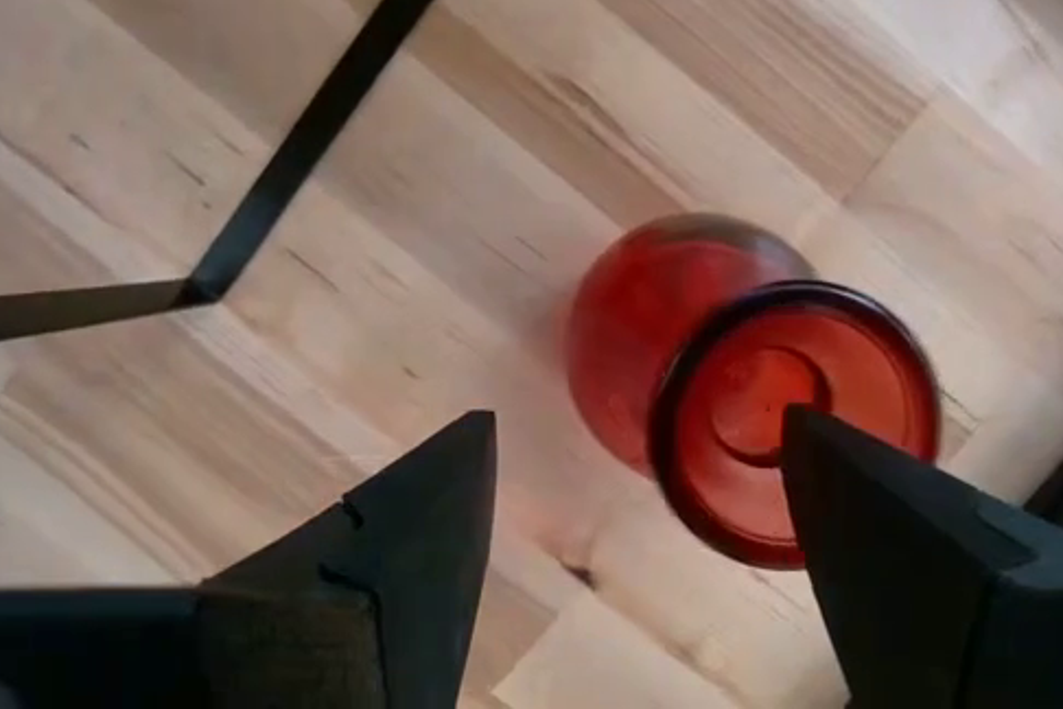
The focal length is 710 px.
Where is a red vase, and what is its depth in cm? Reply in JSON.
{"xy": [718, 338], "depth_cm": 10.5}
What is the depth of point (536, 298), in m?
0.203
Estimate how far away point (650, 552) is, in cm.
21.1
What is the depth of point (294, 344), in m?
0.204
